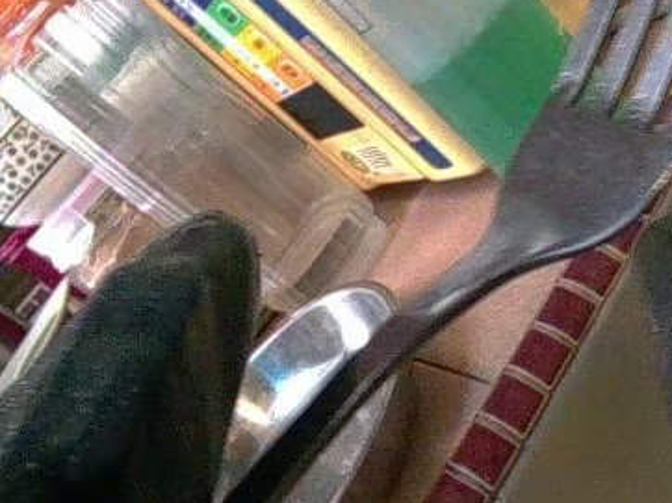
> Work out how far the spot at pixel <335, 489> is from the camera's viewpoint.
A. 0.13 meters
B. 0.07 meters
C. 0.25 meters
D. 0.03 meters
C
> What depth would a depth sensor at the camera report for the fork at <624, 47>?
A. 0.03 meters
B. 0.05 meters
C. 0.11 meters
C
> From this vantage point, how far off is the spot at pixel <322, 23>?
A. 0.29 meters
B. 0.09 meters
C. 0.16 meters
A
